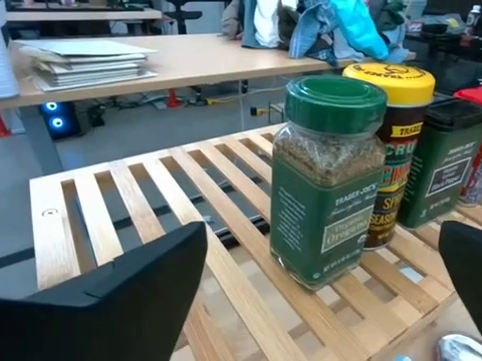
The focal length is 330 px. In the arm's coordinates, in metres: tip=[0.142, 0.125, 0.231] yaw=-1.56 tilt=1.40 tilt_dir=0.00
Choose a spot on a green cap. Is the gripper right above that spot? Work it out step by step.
Green cap: at (336, 104)
Where the gripper would land: below the image
Offset right in the image ≈ 0.006 m
Offset up in the image ≈ 0.041 m
Image right, in the arm's axes = (cos(yaw), sin(yaw)) = (cos(-1.56), sin(-1.56)) = (0.011, -1.000)
Image up, in the arm's axes = (-sin(yaw), cos(yaw)) = (1.000, 0.011)
Move = offset right * image right + offset up * image up = 0.006 * (0.011, -1.000) + 0.041 * (1.000, 0.011) = (0.041, -0.006) m
Goal = tip + move = (0.142, 0.125) + (0.041, -0.006) = (0.183, 0.119) m
Distance to move = sqrt(0.041^2 + (-0.006)^2) = 0.041 m
Lined up (within 0.02 m)? 0.041 >= 0.02, so no
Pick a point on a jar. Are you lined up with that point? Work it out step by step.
Jar: at (327, 145)
Where the gripper would land: below the image
Offset right in the image ≈ 0.005 m
Offset up in the image ≈ 0.044 m
Image right, in the arm's axes = (cos(yaw), sin(yaw)) = (cos(-1.56), sin(-1.56)) = (0.011, -1.000)
Image up, in the arm's axes = (-sin(yaw), cos(yaw)) = (1.000, 0.011)
Move = offset right * image right + offset up * image up = 0.005 * (0.011, -1.000) + 0.044 * (1.000, 0.011) = (0.044, -0.005) m
Goal = tip + move = (0.142, 0.125) + (0.044, -0.005) = (0.186, 0.120) m
Distance to move = sqrt(0.044^2 + (-0.005)^2) = 0.044 m
Lined up (within 0.02 m)? 0.044 >= 0.02, so no
